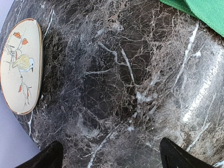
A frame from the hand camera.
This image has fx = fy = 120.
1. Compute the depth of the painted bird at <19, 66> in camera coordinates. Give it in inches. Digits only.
8.1
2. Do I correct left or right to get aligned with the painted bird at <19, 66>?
left
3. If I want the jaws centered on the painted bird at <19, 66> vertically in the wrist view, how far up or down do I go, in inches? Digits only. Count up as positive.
1.5
